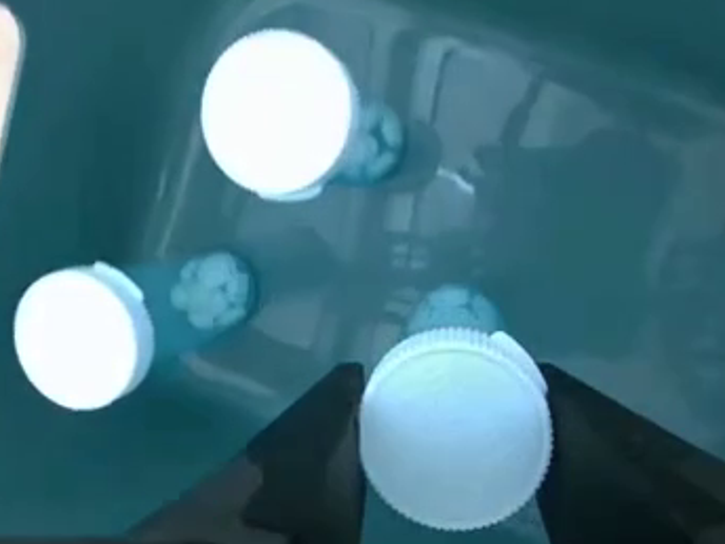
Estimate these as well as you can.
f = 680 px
### depth from camera for the spot at pixel (479, 62)
Reply in plain English.
0.164 m, roughly.

### How much distance separates the camera from the small white-capped bottle near (458, 429)? Reply in plain English.
The depth is 0.090 m.

### When you look at this picture and think about how far things are from the camera, which would you say is nearer, the spot at pixel (357, 226) or the spot at pixel (599, 30)? Reply in plain English.
The spot at pixel (599, 30) is closest.

